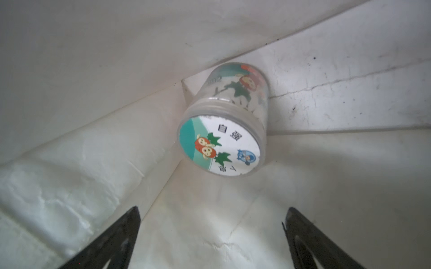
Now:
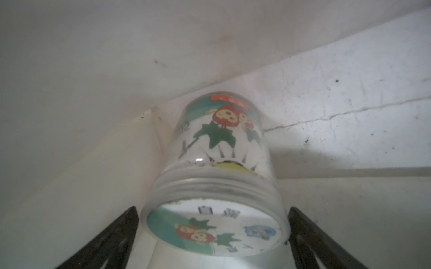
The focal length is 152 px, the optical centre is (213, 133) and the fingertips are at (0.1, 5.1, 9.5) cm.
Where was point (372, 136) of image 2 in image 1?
[344, 103]
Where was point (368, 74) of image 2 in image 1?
[337, 53]
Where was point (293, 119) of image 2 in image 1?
[284, 90]
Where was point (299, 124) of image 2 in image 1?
[288, 94]
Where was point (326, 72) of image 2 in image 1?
[306, 51]
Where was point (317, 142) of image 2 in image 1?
[302, 109]
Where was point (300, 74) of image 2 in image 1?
[286, 53]
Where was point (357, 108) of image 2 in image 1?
[331, 80]
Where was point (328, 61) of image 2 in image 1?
[306, 42]
